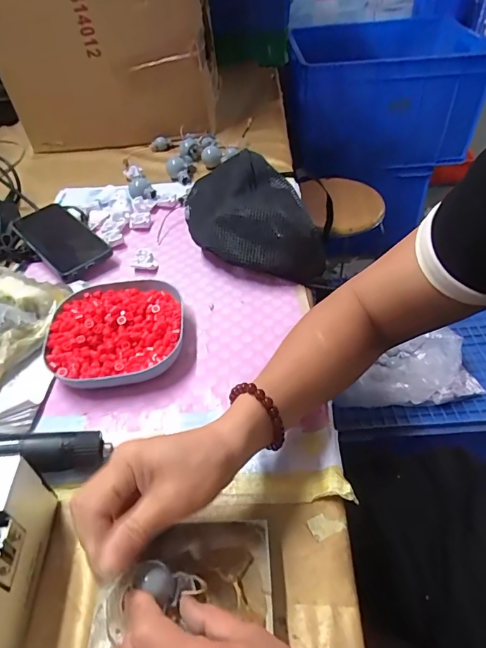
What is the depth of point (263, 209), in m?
0.53
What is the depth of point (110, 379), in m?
0.45
